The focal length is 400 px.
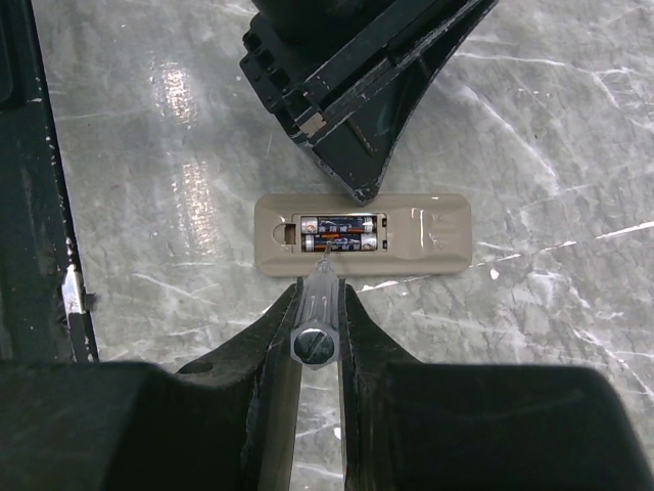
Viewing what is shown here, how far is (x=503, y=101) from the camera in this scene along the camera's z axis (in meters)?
0.269

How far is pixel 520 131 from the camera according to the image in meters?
0.269

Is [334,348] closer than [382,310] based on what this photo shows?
Yes

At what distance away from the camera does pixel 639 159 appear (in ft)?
0.899

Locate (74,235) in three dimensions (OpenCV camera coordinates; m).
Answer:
(-0.161, -0.005, 0.246)

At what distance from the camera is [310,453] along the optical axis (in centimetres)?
24.9

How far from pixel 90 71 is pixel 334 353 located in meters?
0.254

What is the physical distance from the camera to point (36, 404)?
33mm

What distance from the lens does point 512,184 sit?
0.875ft

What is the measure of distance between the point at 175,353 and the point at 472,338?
0.618ft

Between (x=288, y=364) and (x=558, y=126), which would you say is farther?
(x=558, y=126)

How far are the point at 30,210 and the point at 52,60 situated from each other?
95 mm

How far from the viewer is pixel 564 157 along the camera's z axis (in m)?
0.270

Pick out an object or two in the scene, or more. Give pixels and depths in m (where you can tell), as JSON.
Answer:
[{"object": "remote control", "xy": [419, 233], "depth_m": 0.243}, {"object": "batteries", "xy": [342, 238], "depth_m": 0.236}, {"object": "slim clear rod", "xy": [315, 312]}]

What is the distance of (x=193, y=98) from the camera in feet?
0.837

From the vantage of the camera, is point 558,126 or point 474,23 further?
point 558,126

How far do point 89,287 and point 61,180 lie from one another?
69mm

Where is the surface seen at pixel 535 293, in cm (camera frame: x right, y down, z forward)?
(13.3, 3.3, 26.4)
